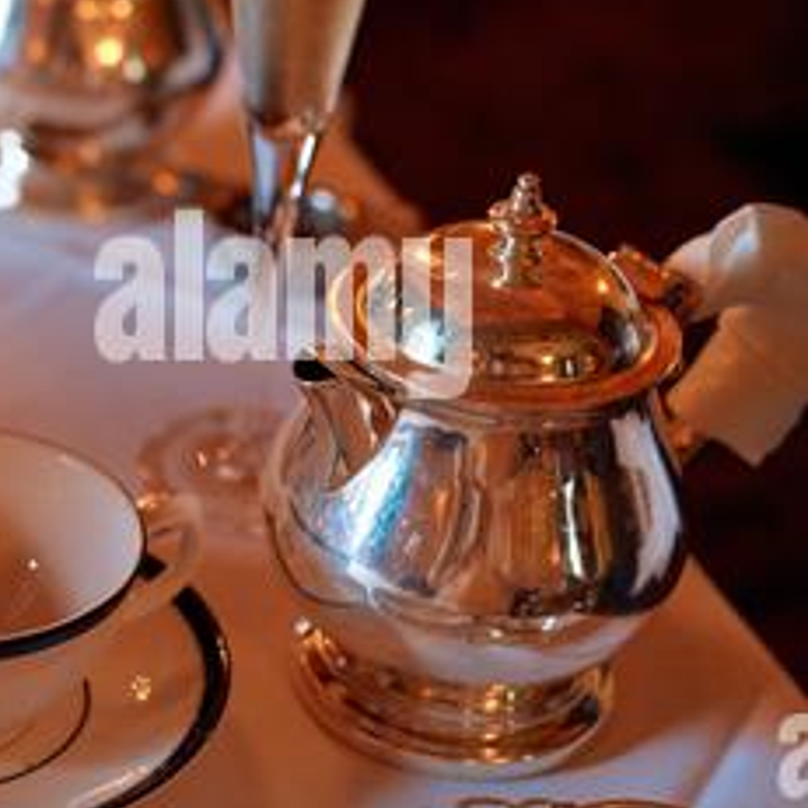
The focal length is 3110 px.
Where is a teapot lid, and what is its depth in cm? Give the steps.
Pixel: (505, 313)
Endpoints: (334, 299), (680, 334)
Span in the image = √((680 - 334)² + (334 - 299)²) = 348 px
Real span ≈ 7.9 cm
Distance from the camera = focal length · real span / span in the image = 3110 · 7.9 / 348 = 70.6 cm
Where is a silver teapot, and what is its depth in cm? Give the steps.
Pixel: (480, 491)
Endpoints: (424, 764), (536, 183)
Span in the image = √((536 - 424)² + (764 - 183)²) = 592 px
Real span ≈ 13.6 cm
Distance from the camera = focal length · real span / span in the image = 3110 · 13.6 / 592 = 71.4 cm
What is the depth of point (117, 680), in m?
0.73
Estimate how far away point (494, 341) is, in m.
0.70
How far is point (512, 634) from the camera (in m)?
0.71
